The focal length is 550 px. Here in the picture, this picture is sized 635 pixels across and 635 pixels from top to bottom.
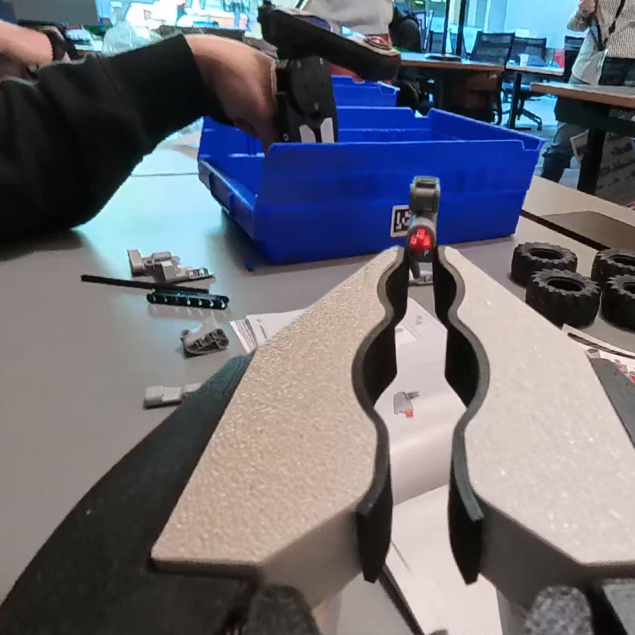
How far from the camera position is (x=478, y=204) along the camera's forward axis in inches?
20.21

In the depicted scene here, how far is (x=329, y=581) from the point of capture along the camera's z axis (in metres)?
0.07

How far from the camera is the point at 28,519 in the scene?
0.798 ft

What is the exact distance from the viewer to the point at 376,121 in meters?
0.65

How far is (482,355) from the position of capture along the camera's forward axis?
91mm

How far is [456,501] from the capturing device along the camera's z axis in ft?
0.24

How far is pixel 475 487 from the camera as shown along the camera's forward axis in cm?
7.0
